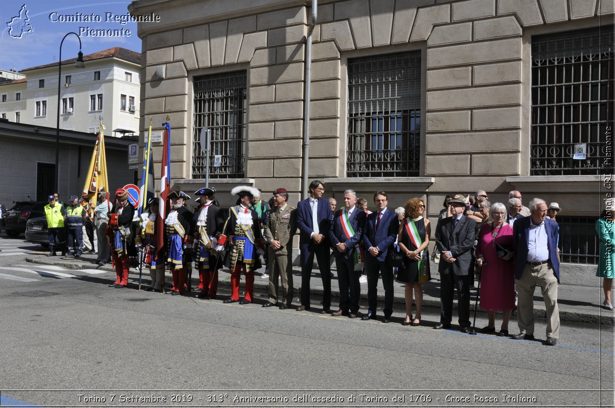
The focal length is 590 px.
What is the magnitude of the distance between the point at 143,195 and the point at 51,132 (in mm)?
23713

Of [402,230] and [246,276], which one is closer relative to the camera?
[402,230]

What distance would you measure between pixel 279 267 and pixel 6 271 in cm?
777

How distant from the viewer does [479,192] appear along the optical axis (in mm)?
10750

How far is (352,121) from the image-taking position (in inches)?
585

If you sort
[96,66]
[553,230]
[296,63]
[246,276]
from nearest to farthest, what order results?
[553,230] < [246,276] < [296,63] < [96,66]

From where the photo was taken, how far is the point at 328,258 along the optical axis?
9.47 metres

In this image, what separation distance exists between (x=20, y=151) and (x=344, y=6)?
23471 millimetres

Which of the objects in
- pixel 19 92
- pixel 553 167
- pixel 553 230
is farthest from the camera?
pixel 19 92

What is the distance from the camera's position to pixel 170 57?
57.8 ft

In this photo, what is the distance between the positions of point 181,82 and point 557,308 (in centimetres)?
1307

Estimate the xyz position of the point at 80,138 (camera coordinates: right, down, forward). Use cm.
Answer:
(-1321, -382, 3412)

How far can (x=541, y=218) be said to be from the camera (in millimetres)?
7359

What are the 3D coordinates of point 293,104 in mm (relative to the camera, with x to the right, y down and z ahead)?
(-362, -2581, 15273)

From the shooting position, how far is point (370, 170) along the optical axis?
1453cm

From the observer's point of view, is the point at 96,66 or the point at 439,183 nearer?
the point at 439,183

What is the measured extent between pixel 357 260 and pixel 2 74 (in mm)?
83048

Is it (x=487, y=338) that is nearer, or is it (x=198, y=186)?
(x=487, y=338)

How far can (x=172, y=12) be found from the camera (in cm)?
1742

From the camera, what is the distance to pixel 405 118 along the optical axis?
1413cm

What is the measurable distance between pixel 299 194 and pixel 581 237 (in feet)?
22.0

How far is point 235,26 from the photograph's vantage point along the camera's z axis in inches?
643

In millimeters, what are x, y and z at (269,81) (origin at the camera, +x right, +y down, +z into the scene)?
(-1015, -3285, 15695)
